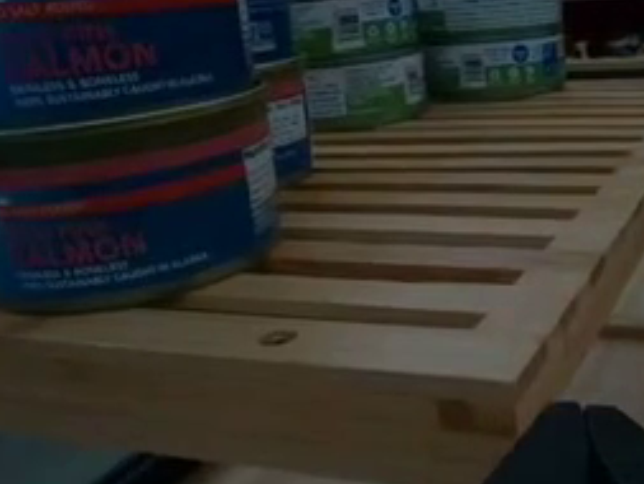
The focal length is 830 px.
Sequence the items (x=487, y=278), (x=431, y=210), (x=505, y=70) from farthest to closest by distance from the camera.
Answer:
(x=505, y=70), (x=431, y=210), (x=487, y=278)

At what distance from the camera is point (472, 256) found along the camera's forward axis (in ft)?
0.729

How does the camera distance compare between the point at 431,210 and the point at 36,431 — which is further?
the point at 431,210

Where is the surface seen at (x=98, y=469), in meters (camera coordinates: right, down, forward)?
(-0.114, 0.120, 0.463)

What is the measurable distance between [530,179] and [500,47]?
0.183 meters

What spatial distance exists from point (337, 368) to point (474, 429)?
3.1cm

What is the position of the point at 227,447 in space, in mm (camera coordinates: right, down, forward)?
(-20, 46, 190)

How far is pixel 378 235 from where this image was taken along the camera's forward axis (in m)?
0.254

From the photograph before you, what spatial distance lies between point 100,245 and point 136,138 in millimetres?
27

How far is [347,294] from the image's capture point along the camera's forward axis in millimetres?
212

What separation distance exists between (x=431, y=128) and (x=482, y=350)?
25.1 centimetres

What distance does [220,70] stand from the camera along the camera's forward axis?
223 millimetres

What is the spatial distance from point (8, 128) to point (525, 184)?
15.7 cm

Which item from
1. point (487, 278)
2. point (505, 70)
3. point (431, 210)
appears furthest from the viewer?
point (505, 70)

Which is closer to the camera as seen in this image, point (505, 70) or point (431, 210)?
point (431, 210)

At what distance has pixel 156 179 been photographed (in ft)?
0.706

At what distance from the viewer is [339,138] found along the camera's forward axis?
411 mm

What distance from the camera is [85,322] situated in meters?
0.217

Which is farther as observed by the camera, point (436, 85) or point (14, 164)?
point (436, 85)

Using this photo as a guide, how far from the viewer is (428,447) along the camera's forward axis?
0.534ft

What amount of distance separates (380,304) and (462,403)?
0.163 ft

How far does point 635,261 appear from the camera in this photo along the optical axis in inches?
9.44

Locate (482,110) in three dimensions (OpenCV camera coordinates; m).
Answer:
(0.084, -0.069, 0.431)
